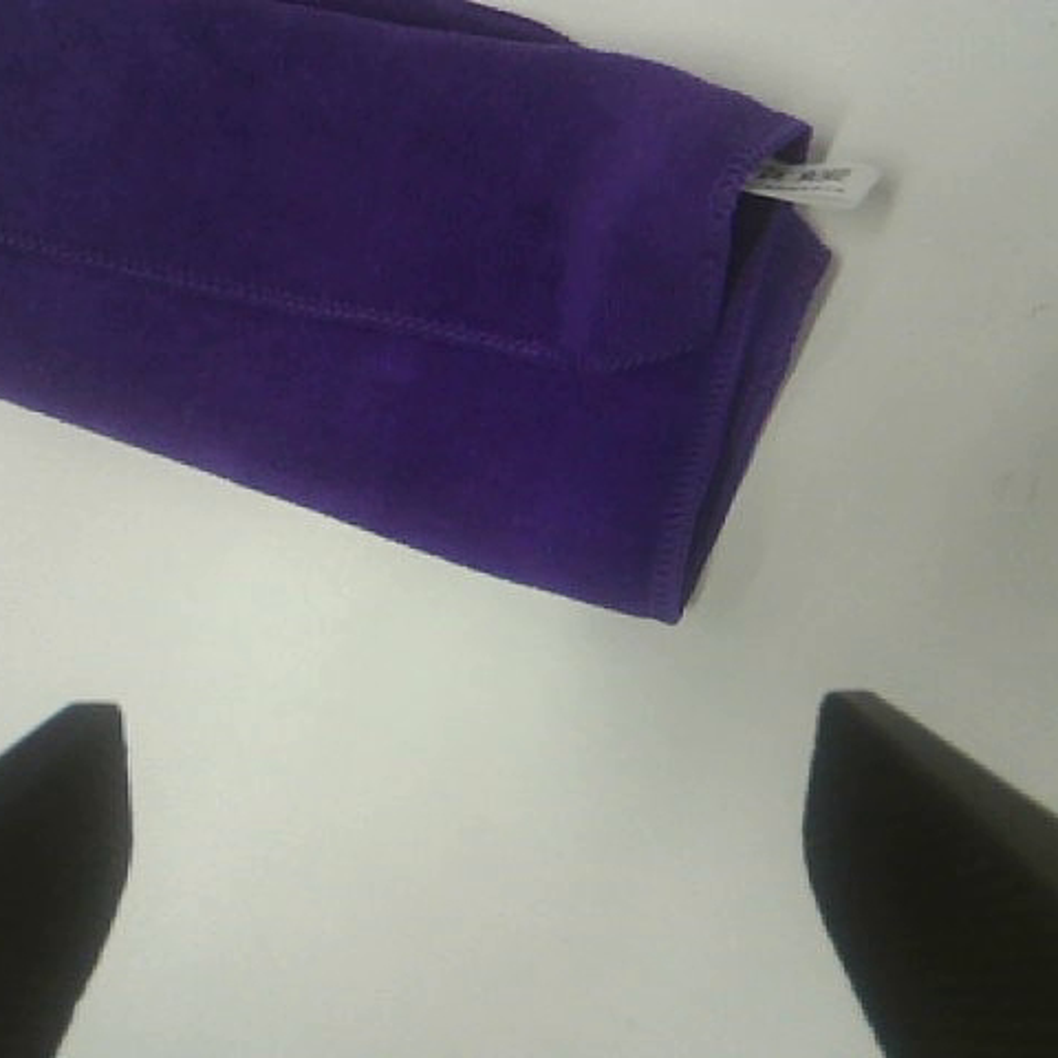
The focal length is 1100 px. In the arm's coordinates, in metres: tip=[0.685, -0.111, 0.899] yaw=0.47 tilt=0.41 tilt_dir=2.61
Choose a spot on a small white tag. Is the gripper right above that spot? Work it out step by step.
Small white tag: pixel (838, 186)
Where the gripper would land: (591, 607)
Error right in the picture ≈ 0.056 m
Error up in the picture ≈ 0.101 m
Picture right, in the arm's axes = (cos(yaw), sin(yaw)) = (cos(0.47), sin(0.47)) = (0.892, 0.453)
Picture up, in the arm's axes = (-sin(yaw), cos(yaw)) = (-0.453, 0.892)
Move = error right × picture right + error up × picture up = 0.056 × (0.892, 0.453) + 0.101 × (-0.453, 0.892) = (0.004, 0.115) m
Goal = tip + move = (0.685, -0.111) + (0.004, 0.115) = (0.689, 0.004) m
Distance to move = √(0.004² + 0.115²) = 0.115 m
Lined up (within 0.02 m)? 0.115 ≥ 0.02, so no
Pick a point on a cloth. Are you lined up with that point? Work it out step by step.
Cloth: pixel (422, 270)
Where the gripper would land: (591, 607)
Error right in the picture ≈ -0.040 m
Error up in the picture ≈ 0.082 m
Picture right, in the arm's axes = (cos(yaw), sin(yaw)) = (cos(0.47), sin(0.47)) = (0.892, 0.453)
Picture up, in the arm's axes = (-sin(yaw), cos(yaw)) = (-0.453, 0.892)
Move = error right × picture right + error up × picture up = -0.040 × (0.892, 0.453) + 0.082 × (-0.453, 0.892) = (-0.073, 0.055) m
Goal = tip + move = (0.685, -0.111) + (-0.073, 0.055) = (0.612, -0.056) m
Distance to move = √((-0.073)² + 0.055²) = 0.091 m
Lined up (within 0.02 m)? 0.091 ≥ 0.02, so no
